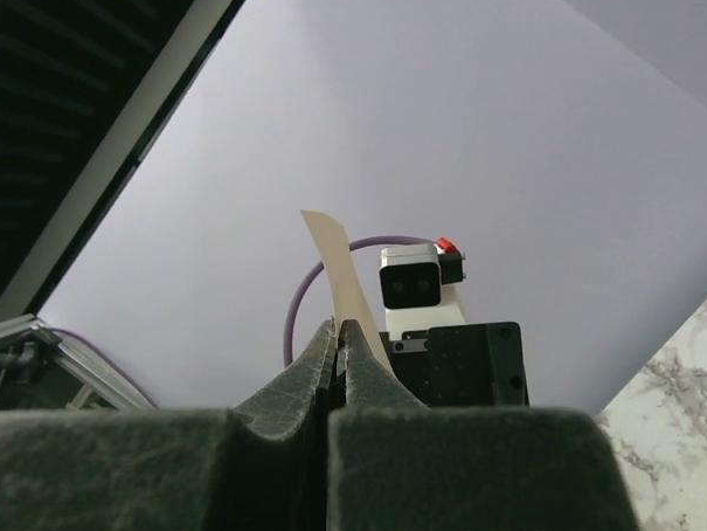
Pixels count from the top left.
Of the spot at 588,76 and the spot at 54,264, the one sitting further away is the spot at 54,264.
The depth of the spot at 383,197 is 81.2 cm.
The spot at 300,21 sits 78.4 cm from the camera.
Between the spot at 233,180 and the spot at 97,43, the one more in the foreground is the spot at 233,180.
Measured from the camera, the spot at 144,160 is 84.3 cm away.
